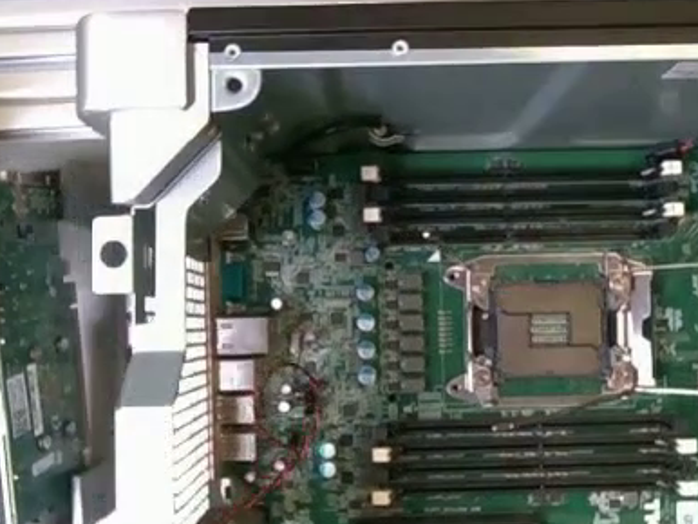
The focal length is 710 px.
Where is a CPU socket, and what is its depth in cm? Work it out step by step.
Position in the image: (550, 317)
Edge pixels: (466, 332), (641, 329)
Span in pixels = sqrt((641 - 466)^2 + (332 - 329)^2) = 175 px
Physical span ≈ 8.6 cm
Depth = focal length * physical span / span in pixels = 710 * 8.6 / 175 = 34.9 cm
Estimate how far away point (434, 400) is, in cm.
35.9
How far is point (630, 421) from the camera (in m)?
0.356
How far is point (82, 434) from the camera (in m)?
0.349
